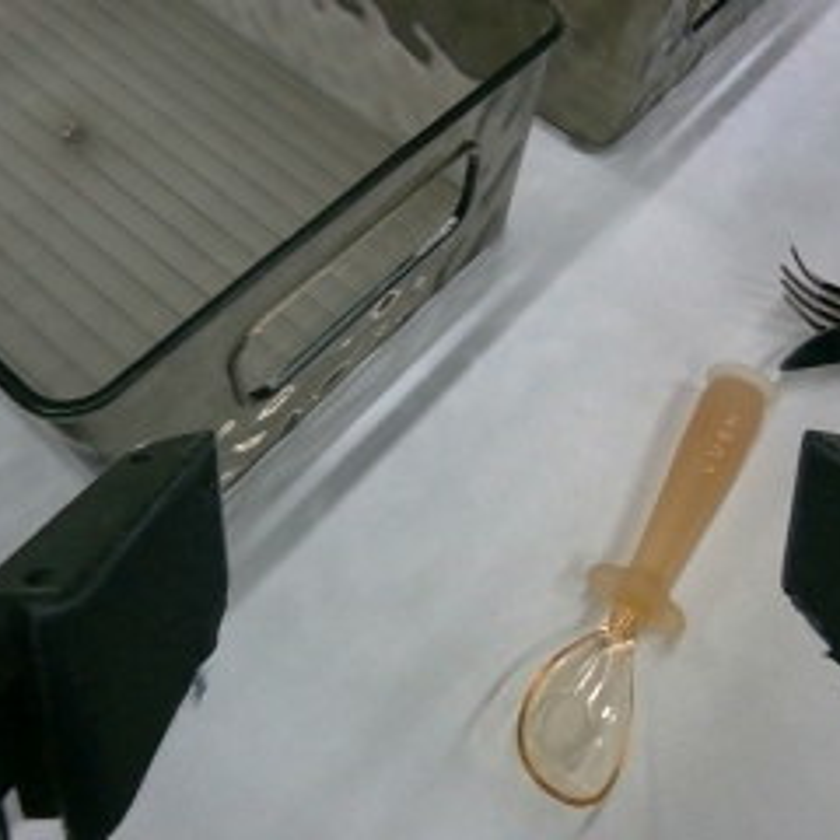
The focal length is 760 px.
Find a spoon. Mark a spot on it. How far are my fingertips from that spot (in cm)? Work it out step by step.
Where the fingertips would meet: at (516, 464), depth ≈ 11.2 cm
Spoon: at (575, 729), depth ≈ 18.5 cm
Forward = object depth − fingertip depth = 18.5 − 11.2 = 7.3 cm
Right of the fingertips ≈ 2.1 cm
Down from the fingertips ≈ 6.9 cm
Straight-line distance = √(forward² + right² + down²) = √(7.3² + 2.1² + 6.9²) = 10.3 cm
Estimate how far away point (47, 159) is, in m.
0.246
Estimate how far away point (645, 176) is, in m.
0.269
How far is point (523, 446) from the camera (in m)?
0.218
